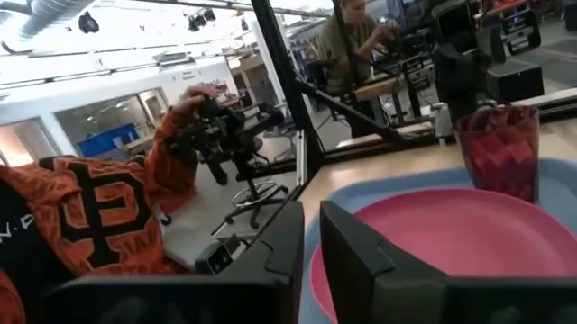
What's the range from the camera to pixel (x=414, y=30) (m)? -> Approx. 0.469 meters.
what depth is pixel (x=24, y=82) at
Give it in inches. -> Approx. 153.9 inches.
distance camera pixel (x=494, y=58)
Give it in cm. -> Approx. 39.8 centimeters.
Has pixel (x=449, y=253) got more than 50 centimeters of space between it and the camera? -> No.
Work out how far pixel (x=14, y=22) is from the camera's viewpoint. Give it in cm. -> Approx. 321.2 centimeters.
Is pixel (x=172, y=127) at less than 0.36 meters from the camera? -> No.
